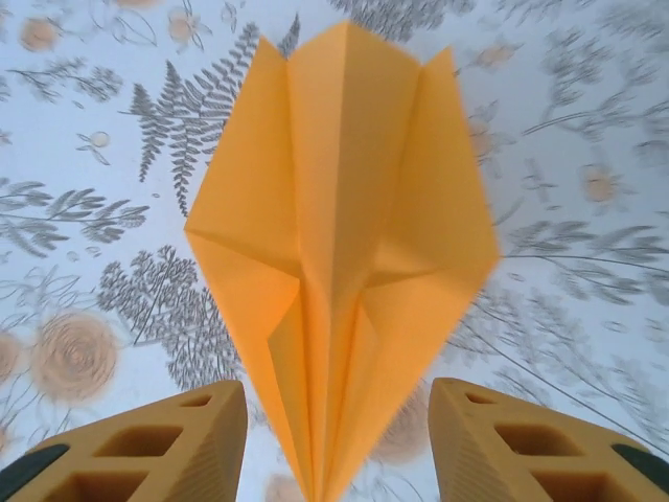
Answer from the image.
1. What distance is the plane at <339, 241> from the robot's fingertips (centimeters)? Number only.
7.4
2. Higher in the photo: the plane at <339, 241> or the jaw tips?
the plane at <339, 241>
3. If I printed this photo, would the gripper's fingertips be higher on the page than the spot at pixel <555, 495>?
yes
